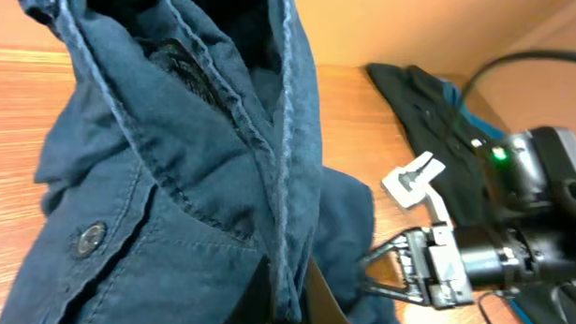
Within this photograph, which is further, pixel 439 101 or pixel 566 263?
pixel 439 101

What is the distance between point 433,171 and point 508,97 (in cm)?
49.9

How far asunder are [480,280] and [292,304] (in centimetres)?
24.0

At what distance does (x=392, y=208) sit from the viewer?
1.273ft

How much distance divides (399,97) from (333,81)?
0.12 m

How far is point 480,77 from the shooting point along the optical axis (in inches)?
26.92

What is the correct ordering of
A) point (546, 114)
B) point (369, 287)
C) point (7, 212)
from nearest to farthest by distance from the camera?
1. point (7, 212)
2. point (369, 287)
3. point (546, 114)

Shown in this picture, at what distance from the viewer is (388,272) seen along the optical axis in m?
0.33

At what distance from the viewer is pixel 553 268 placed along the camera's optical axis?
0.23 meters

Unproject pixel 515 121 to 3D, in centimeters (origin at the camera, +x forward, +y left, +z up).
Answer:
(62.3, -47.5, 8.5)

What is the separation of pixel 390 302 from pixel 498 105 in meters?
0.57

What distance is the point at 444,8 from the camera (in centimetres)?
47.7

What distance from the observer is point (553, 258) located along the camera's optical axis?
23.4cm

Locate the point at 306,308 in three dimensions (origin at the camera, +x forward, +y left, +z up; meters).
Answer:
(0.062, -0.004, -0.030)

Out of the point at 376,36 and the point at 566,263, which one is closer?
the point at 566,263

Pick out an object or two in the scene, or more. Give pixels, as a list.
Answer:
- button [87,238]
- shorts [178,180]

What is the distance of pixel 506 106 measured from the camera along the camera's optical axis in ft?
2.08

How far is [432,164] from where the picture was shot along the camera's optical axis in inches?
11.34
